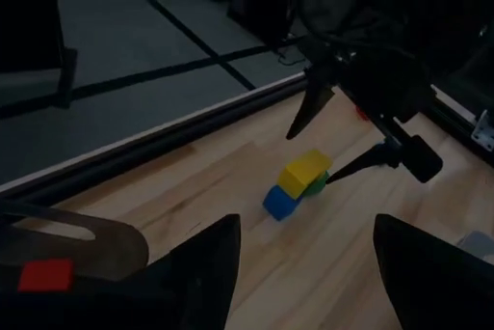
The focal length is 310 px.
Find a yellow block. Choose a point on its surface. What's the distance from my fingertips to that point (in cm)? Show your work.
Where the fingertips would meet: pixel (310, 231), depth ≈ 11.0 cm
Yellow block: pixel (303, 170), depth ≈ 33.9 cm
Forward = object depth − fingertip depth = 33.9 − 11.0 = 22.9 cm
Right of the fingertips ≈ 1.4 cm
Down from the fingertips ≈ -2.6 cm
Total distance = √(forward² + right² + down²) = √(22.9² + 1.4² + (-2.6)²) = 23.1 cm
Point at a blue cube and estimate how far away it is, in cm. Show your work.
Position in the image: (280, 204)
Edges: (265, 197), (293, 210)
Apparent span = √((293 − 265)² + (210 − 197)²) = 31 px
Actual span ≈ 3.5 cm
Depth = focal length × actual span ÷ apparent span = 310 × 3.5 ÷ 31 = 35.0 cm
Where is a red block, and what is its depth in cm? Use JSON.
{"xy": [46, 276], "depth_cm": 21.1}
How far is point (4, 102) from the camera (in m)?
1.28
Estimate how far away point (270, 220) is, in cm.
35.6
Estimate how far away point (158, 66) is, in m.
1.79
